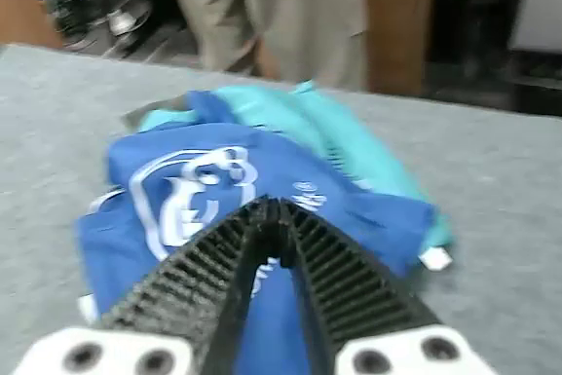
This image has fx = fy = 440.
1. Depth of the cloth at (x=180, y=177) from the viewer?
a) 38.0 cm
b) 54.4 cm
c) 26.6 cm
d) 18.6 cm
a)
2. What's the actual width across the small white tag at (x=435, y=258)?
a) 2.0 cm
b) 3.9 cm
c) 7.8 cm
a)
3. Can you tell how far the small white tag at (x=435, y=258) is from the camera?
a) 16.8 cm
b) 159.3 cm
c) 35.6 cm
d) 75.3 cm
c)
